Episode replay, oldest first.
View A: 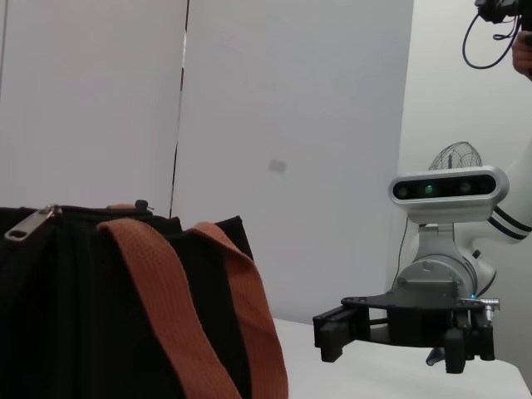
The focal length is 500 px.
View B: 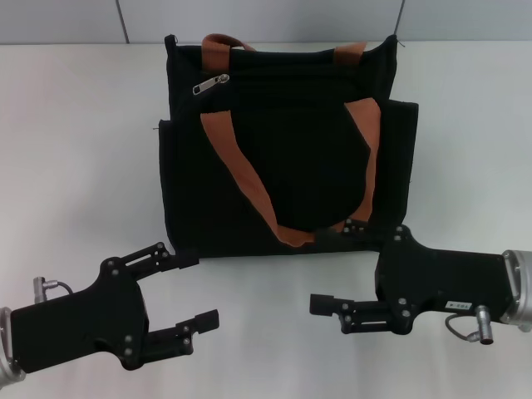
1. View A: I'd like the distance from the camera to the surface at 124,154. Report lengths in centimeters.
75 centimetres, roughly.
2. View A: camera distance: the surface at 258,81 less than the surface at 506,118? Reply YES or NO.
YES
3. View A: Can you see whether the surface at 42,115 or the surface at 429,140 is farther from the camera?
It's the surface at 429,140.
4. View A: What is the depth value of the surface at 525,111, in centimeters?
It's roughly 172 centimetres from the lens.
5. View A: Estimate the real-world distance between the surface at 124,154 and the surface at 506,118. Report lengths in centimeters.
The distance is about 144 centimetres.
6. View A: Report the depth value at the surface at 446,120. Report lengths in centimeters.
Roughly 178 centimetres from the viewpoint.
